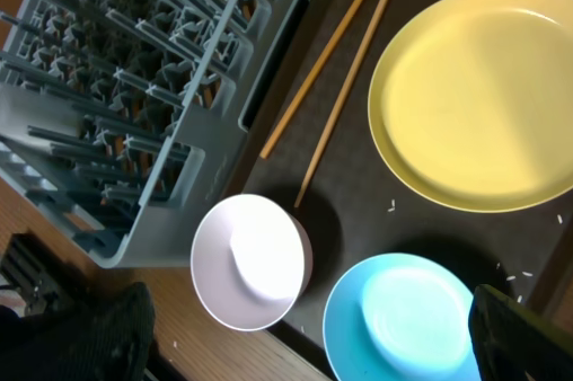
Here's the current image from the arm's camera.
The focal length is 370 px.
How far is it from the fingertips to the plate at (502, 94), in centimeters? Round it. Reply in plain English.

Straight-line range from the fingertips to the plate at (502, 94): 28 centimeters.

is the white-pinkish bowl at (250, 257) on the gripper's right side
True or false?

False.

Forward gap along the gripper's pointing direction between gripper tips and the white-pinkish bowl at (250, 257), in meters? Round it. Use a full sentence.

Along where the gripper points, the separation between its tips and the white-pinkish bowl at (250, 257) is 0.23 meters.

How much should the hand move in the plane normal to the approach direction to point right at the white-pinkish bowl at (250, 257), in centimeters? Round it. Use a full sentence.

Move the gripper 6 centimeters to the left and 15 centimeters down.

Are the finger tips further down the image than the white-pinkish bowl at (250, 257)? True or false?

True.

